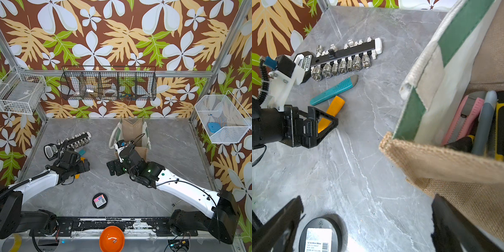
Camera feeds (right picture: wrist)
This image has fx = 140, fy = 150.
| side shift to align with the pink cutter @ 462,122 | right: 18.5 centimetres |
